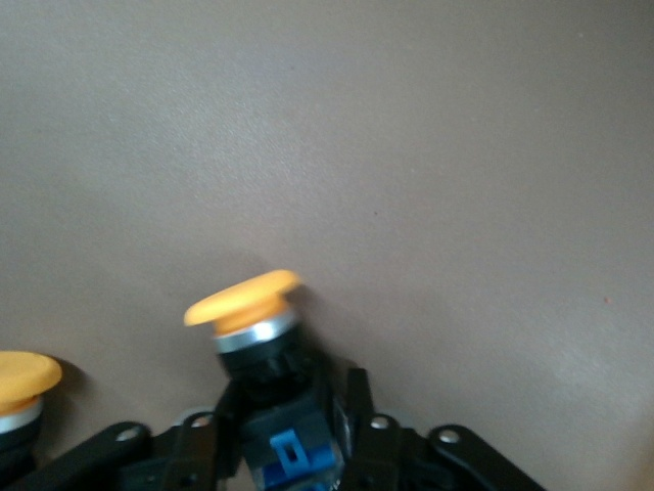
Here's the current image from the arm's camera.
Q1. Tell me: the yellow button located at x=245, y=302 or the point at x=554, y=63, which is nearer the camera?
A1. yellow button located at x=245, y=302

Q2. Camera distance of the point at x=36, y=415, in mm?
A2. 142

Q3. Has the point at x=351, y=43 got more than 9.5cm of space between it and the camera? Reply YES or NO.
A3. YES

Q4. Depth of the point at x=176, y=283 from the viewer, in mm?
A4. 158

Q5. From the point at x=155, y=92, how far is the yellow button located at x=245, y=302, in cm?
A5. 10

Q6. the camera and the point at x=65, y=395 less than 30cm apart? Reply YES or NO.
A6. YES

